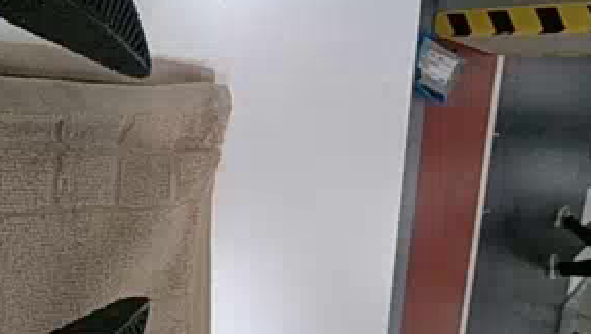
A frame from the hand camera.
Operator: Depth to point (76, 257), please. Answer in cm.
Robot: Estimated at 23.7 cm.
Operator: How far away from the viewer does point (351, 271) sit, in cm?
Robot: 42.6 cm, roughly.
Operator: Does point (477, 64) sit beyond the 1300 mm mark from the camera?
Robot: yes
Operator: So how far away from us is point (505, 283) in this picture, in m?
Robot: Point (505, 283) sits about 3.514 m away.
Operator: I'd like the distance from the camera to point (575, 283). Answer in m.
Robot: About 5.828 m.
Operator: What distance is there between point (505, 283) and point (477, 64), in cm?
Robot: About 198.1 cm, straight-line.
